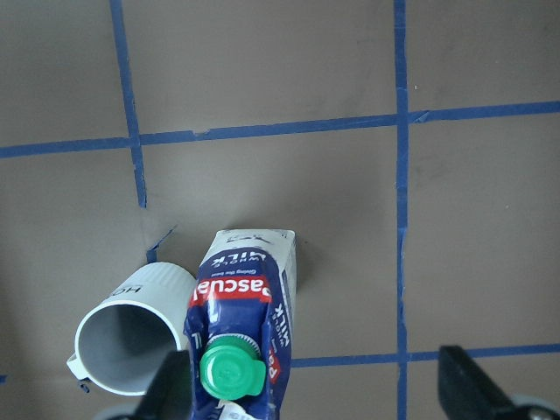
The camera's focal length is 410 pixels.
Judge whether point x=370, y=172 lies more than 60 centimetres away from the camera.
nope
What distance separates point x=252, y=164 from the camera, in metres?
The camera is 0.377 metres from point x=252, y=164.
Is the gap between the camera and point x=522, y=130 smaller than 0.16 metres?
nope
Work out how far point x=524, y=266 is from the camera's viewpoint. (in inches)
It's roughly 15.4 inches from the lens.
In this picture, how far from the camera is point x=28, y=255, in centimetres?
Estimated at 40.1 centimetres.
